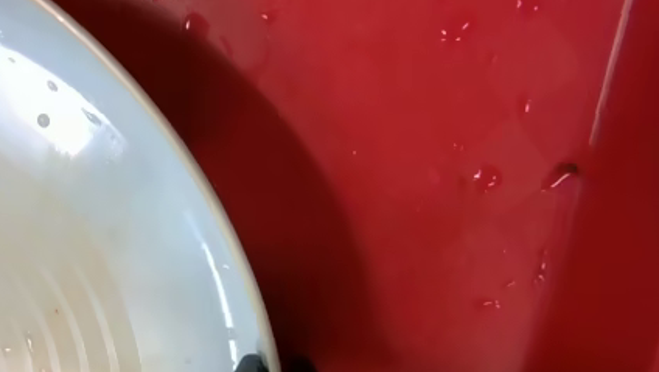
- Could you tell me how far apart pixel (67, 143) and pixel (81, 316) really are, in inches?
- Around 1.4 in
- camera to pixel (296, 19) distance pls
Answer in inches.
- Around 3.5 in
- how far away is pixel (67, 143) from the camera in this shot
Answer in inches.
- Around 3.4 in
- I want to know how far the wet red tray at (453, 148) is from the camera. Answer in inches.
- Around 3.5 in
- What's the distance to pixel (554, 134) from the camera position, in inches?
- Around 3.4 in
- Pixel (45, 139) is how far from the wet red tray at (453, 148), in inches?
- Around 2.9 in
- Pixel (554, 134) and pixel (296, 19): distance, in inches?
- Around 1.9 in
